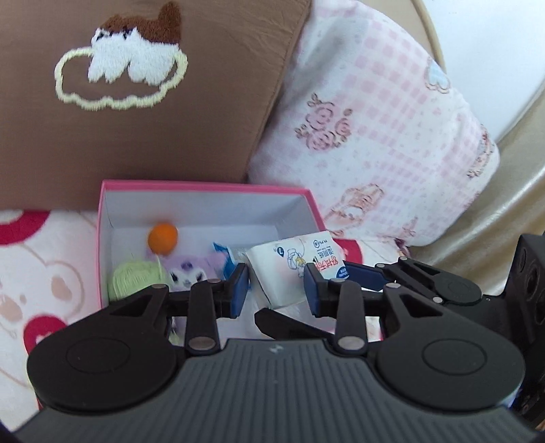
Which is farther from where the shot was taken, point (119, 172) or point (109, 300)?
point (119, 172)

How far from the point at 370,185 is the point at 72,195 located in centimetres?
46.8

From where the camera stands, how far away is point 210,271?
313mm

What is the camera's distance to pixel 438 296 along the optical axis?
0.481 ft

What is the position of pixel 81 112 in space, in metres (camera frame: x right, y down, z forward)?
(-0.206, -0.104, 0.197)

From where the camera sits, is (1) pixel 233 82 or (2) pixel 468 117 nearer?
(1) pixel 233 82

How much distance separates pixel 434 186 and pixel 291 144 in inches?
13.64

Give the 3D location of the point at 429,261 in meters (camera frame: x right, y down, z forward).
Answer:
(0.579, 0.195, 0.808)

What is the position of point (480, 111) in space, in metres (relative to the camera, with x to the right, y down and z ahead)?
(0.608, -0.291, 0.522)

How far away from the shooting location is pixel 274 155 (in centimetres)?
36.6

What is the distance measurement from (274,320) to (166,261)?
0.700 feet

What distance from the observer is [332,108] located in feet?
1.02

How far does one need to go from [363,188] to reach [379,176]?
0.04 meters

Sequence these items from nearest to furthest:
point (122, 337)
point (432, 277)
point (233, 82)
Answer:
1. point (122, 337)
2. point (432, 277)
3. point (233, 82)

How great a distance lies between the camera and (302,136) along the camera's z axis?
34.1 centimetres

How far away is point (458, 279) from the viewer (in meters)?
0.16

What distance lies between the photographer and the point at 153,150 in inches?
10.14

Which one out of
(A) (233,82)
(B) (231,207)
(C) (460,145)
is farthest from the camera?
(C) (460,145)

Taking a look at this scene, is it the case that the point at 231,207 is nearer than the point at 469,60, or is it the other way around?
the point at 231,207

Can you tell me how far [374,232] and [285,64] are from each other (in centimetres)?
41.0

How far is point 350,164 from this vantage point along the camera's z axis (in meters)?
0.38

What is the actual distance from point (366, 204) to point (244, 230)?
9.12 inches

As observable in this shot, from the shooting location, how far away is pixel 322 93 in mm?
299
